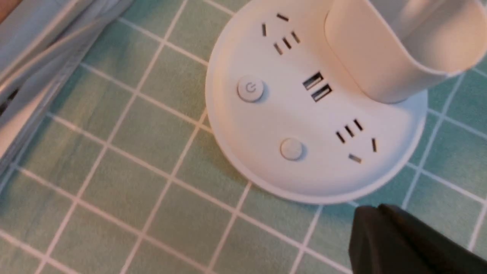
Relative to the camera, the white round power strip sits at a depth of 201 mm.
